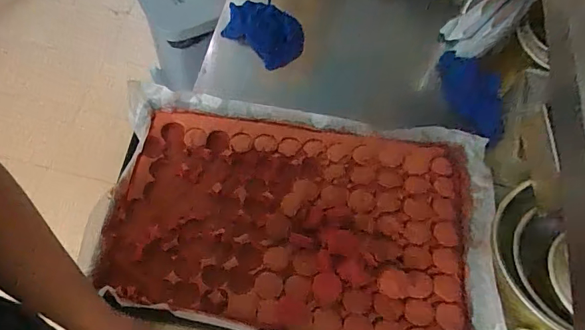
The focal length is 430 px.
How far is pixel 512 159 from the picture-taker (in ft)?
2.56

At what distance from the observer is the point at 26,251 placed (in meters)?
0.39

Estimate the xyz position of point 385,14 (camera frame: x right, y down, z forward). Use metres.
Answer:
(0.223, -0.376, 1.168)

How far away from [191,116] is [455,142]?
0.47m

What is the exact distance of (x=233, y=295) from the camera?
0.64 m

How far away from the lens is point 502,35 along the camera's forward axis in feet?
2.94

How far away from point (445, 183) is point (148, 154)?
20.22 inches

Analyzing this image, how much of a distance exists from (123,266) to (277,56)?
1.769 feet

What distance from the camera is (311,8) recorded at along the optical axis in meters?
1.18

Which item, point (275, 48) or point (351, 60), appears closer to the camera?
point (275, 48)

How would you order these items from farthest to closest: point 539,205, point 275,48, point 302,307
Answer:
point 275,48
point 539,205
point 302,307

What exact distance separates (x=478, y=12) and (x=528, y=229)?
458mm

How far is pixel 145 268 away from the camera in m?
0.65

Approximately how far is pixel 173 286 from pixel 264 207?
0.654 ft

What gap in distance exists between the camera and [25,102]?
6.061ft

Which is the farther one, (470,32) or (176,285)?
(470,32)

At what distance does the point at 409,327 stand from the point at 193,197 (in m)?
0.39

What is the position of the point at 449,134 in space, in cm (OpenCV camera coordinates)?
(26.6, -5.0, 81.4)

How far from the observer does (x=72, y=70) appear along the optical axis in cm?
193.6

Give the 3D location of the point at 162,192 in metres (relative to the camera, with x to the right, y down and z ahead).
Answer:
(-0.229, 0.048, 0.714)

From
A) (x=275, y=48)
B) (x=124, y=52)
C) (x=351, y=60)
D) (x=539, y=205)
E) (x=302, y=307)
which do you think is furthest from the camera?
(x=124, y=52)

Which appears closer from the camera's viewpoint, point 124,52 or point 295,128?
point 295,128

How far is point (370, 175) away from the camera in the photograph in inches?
30.15
